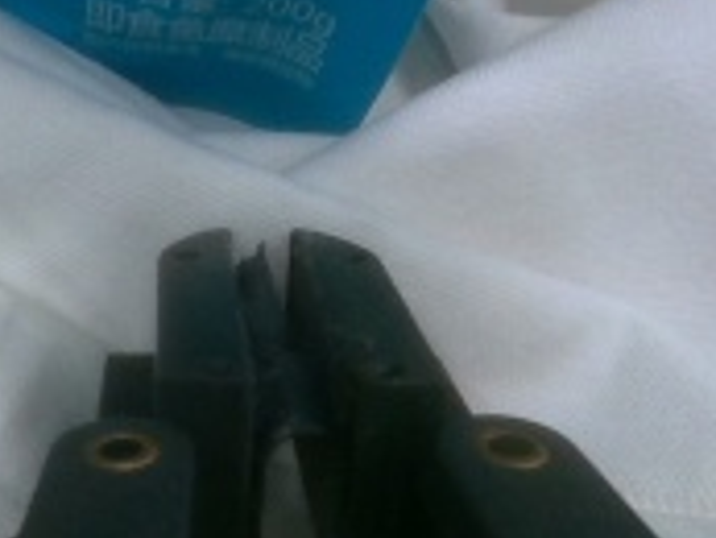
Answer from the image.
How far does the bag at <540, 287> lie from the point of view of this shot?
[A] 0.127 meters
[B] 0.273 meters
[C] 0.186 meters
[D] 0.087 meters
A
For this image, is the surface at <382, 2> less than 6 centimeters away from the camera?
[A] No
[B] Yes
A
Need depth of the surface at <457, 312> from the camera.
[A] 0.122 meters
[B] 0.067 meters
A
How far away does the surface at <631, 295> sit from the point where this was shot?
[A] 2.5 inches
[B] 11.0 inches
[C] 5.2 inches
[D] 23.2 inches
C
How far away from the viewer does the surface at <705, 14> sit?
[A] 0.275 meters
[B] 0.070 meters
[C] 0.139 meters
C
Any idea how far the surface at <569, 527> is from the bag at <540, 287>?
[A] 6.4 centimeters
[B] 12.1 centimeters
A
